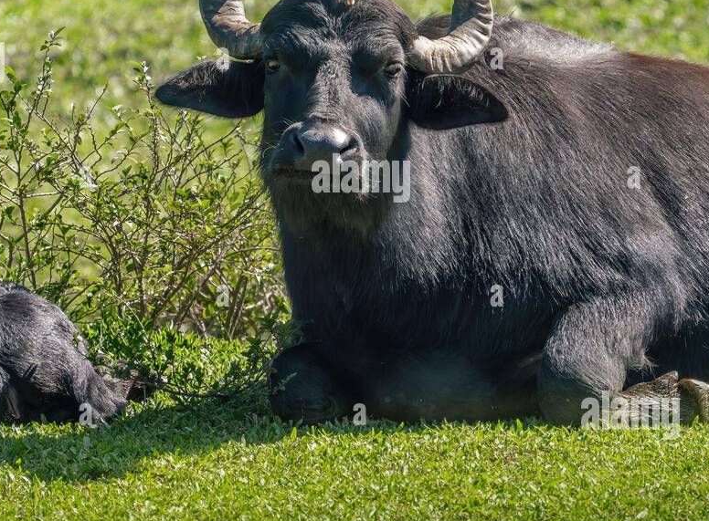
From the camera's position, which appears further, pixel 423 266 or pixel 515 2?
pixel 515 2

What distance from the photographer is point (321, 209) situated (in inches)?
278

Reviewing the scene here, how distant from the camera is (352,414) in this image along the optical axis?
7.42m

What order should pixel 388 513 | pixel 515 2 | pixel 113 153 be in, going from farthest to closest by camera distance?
1. pixel 515 2
2. pixel 113 153
3. pixel 388 513

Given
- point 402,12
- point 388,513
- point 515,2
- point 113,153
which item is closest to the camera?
point 388,513

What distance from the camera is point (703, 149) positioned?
8.12m

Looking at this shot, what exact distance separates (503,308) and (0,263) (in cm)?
380

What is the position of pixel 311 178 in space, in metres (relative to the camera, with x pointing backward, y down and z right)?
(-6.65, -0.39, -0.20)

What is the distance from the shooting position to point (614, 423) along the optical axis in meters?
7.09

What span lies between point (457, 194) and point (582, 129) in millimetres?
893

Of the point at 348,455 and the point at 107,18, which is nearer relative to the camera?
the point at 348,455

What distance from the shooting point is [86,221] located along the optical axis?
42.5ft

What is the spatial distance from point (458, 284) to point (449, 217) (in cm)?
36

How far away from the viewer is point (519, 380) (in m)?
7.46

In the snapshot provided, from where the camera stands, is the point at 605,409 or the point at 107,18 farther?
the point at 107,18

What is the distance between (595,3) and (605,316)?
9837 mm

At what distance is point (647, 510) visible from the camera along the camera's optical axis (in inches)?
236

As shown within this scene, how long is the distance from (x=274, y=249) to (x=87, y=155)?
1.41 m

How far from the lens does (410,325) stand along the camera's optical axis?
24.5 feet

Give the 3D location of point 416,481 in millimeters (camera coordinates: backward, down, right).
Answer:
(-6353, 987, 276)

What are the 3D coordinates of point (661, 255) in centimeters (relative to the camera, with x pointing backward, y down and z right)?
(-766, -3, 166)

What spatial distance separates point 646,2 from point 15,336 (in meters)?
11.0

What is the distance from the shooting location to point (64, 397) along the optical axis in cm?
758
